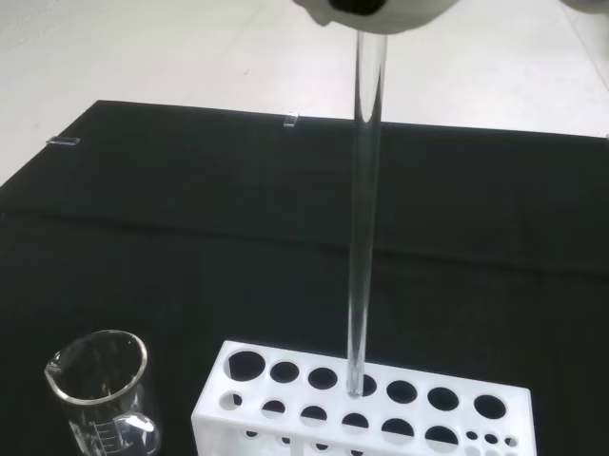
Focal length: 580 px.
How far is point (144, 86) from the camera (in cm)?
106.9
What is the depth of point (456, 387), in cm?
42.7
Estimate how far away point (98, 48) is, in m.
1.228
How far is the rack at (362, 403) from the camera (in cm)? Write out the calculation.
True size ≈ 23.5 cm
Edge pixels: (199, 398), (530, 398)
Size in the image = 530 - 199 = 331 px
Distance from the camera = focal length · true size / size in the image = 580 · 23.5 / 331 = 41.2 cm
